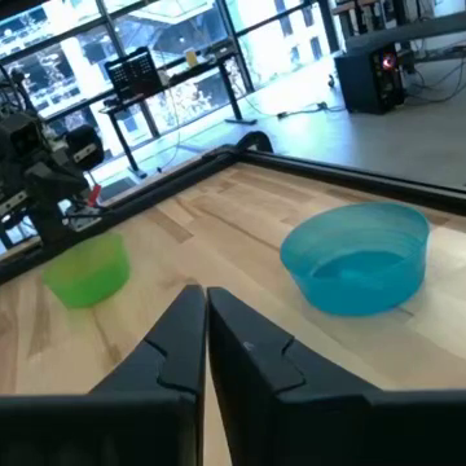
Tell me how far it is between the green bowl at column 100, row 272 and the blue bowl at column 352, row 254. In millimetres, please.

roughly 290 millimetres

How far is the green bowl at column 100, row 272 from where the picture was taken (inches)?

roughly 20.6 inches

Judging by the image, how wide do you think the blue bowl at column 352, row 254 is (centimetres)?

roughly 11.2 centimetres

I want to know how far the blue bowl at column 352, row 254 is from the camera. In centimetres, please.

roughly 40.3 centimetres

